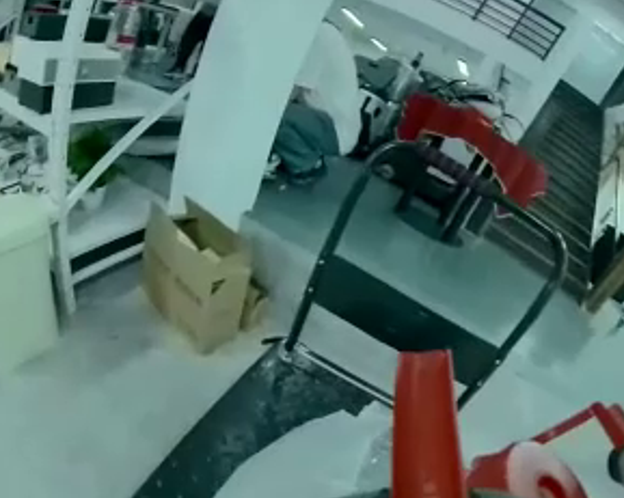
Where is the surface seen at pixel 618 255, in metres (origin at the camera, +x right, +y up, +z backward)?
(2.622, 0.102, -2.063)

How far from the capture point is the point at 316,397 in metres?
0.817

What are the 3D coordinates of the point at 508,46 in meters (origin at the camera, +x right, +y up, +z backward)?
(3.167, 3.930, -5.010)

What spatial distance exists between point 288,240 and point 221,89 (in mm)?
562

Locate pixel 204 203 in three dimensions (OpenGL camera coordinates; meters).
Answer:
(-0.385, 0.166, -1.239)

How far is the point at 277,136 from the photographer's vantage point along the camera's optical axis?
1.687 metres

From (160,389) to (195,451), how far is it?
357 mm

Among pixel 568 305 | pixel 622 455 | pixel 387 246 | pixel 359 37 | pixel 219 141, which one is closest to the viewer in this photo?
pixel 622 455

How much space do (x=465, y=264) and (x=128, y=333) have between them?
5.761 feet

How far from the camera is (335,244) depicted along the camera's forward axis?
2.547 feet

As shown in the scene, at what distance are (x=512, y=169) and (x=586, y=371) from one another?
1.201m

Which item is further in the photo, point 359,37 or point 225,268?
point 359,37

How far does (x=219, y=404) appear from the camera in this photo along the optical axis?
0.742 metres

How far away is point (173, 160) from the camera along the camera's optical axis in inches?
60.34

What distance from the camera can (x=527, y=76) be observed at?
4.916 metres

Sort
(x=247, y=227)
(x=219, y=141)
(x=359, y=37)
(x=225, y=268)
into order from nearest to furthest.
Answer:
(x=225, y=268) < (x=219, y=141) < (x=247, y=227) < (x=359, y=37)

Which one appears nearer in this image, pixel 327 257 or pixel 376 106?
pixel 327 257

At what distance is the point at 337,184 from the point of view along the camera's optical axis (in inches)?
85.63

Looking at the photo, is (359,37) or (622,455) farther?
(359,37)

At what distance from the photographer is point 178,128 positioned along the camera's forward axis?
150.0 centimetres

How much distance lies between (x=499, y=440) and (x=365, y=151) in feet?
9.574

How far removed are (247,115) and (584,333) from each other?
237.6 centimetres

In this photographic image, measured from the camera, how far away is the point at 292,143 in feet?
5.700
